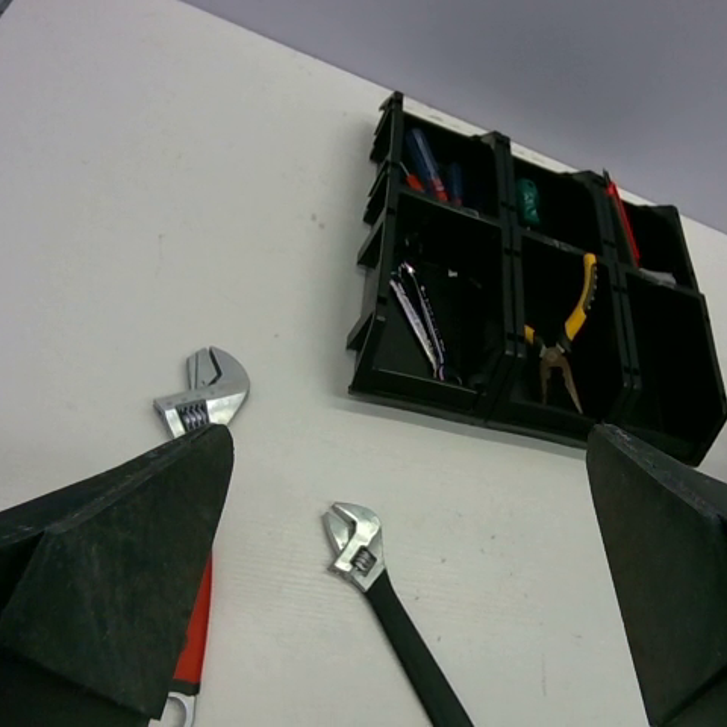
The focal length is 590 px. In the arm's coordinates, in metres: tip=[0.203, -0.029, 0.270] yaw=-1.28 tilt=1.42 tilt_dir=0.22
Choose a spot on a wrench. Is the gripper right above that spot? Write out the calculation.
Wrench: pixel (352, 526)
Going straight down, the gripper lands at: (241, 600)
Error right in the image ~ 0.071 m
Error up in the image ~ 0.055 m
Image right, in the arm's axes = (cos(yaw), sin(yaw)) = (cos(-1.28), sin(-1.28)) = (0.287, -0.958)
Image up, in the arm's axes = (-sin(yaw), cos(yaw)) = (0.958, 0.287)
Move = error right * image right + error up * image up = 0.071 * (0.287, -0.958) + 0.055 * (0.958, 0.287) = (0.073, -0.052) m
New position = tip + move = (0.203, -0.029) + (0.073, -0.052) = (0.276, -0.081) m
Distance to move = sqrt(0.073**2 + (-0.052)**2) = 0.090 m
Lined up (within 0.02 m)? 0.090 >= 0.02, so no
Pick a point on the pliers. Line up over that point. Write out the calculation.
Pliers: pixel (553, 356)
Going straight down, the gripper lands at: (241, 600)
Error right in the image ~ 0.244 m
Error up in the image ~ 0.223 m
Image right, in the arm's axes = (cos(yaw), sin(yaw)) = (cos(-1.28), sin(-1.28)) = (0.287, -0.958)
Image up, in the arm's axes = (-sin(yaw), cos(yaw)) = (0.958, 0.287)
Move = error right * image right + error up * image up = 0.244 * (0.287, -0.958) + 0.223 * (0.958, 0.287) = (0.284, -0.170) m
New position = tip + move = (0.203, -0.029) + (0.284, -0.170) = (0.487, -0.199) m
Distance to move = sqrt(0.284**2 + (-0.170)**2) = 0.331 m
Lined up before the move (within 0.02 m)? 0.331 >= 0.02, so no
